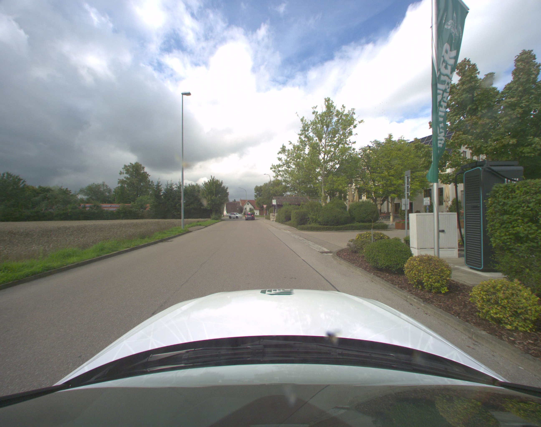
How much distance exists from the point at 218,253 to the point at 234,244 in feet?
7.54

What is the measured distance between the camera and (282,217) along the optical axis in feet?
76.1

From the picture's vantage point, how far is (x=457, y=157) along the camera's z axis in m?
8.25

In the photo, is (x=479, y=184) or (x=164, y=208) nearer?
(x=479, y=184)

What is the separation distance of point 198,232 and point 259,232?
538 cm

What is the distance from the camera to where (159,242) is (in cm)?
1177

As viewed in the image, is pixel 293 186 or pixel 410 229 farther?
pixel 293 186

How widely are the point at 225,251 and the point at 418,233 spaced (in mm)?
6768

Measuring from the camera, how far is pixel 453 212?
5.79 metres

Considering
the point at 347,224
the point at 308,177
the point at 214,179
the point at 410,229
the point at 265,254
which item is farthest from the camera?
the point at 214,179

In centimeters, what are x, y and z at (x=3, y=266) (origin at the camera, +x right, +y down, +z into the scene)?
(-698, 138, 522)

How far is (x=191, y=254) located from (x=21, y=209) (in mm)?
53845

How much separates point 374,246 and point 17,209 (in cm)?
5906

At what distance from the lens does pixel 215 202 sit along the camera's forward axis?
42.0 metres

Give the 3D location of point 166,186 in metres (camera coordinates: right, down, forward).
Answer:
(-24.20, -5.66, 45.20)

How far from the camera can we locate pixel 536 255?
2784 millimetres

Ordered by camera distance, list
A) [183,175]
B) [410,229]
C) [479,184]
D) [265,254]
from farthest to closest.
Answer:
[183,175]
[265,254]
[410,229]
[479,184]

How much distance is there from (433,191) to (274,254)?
5078 millimetres

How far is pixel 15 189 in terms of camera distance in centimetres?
4016

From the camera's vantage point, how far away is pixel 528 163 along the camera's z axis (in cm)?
633

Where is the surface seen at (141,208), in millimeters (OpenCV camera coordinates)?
(-30511, -801, 46395)

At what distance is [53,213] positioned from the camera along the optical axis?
127ft

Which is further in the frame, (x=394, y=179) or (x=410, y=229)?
(x=394, y=179)
